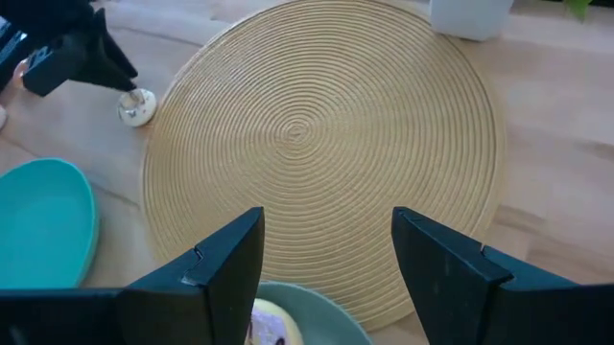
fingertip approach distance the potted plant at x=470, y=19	8.2 inches
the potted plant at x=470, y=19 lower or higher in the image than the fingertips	Higher
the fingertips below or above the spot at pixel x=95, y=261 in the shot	Above
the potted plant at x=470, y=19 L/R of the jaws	Right
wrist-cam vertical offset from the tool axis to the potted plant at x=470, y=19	3.4 inches up
